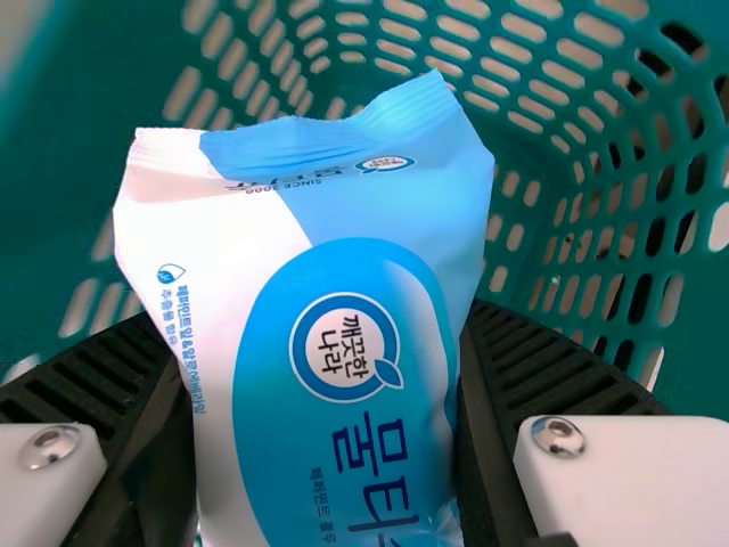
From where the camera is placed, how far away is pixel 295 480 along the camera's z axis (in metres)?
0.09

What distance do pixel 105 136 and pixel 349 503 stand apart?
0.497 feet

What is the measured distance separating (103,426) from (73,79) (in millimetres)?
120

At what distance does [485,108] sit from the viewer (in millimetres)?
318

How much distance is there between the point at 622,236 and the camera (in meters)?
0.24

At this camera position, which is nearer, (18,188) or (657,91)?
(18,188)

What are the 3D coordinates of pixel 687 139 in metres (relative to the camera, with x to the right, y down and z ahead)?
(0.157, -0.062, 0.214)

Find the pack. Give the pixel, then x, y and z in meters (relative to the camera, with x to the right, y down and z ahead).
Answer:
(354, 285), at (-0.002, 0.004, 0.084)

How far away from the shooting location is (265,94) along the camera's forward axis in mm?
264

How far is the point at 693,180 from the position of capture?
0.20 meters

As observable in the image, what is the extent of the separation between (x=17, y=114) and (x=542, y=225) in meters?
0.31

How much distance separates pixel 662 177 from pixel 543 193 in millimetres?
116

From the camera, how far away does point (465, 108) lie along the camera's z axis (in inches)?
12.87

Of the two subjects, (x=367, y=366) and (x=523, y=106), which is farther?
(x=523, y=106)

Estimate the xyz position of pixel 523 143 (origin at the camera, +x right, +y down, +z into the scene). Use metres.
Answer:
(0.118, -0.092, 0.329)

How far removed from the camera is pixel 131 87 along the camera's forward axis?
0.17 m

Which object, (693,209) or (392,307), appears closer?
(392,307)

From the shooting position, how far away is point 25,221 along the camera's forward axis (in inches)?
5.68
